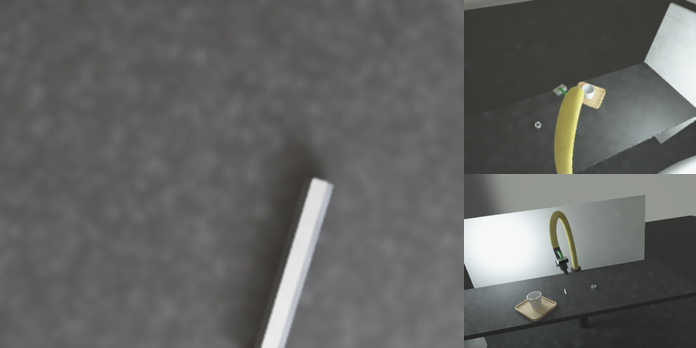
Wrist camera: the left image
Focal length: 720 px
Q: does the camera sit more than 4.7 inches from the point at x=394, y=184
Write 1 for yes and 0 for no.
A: 1
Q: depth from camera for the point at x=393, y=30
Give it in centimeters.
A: 23 centimeters
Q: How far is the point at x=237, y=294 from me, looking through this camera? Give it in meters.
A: 0.24 meters
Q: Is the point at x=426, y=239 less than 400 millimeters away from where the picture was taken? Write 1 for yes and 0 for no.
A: 1
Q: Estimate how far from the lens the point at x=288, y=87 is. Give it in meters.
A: 0.23 meters
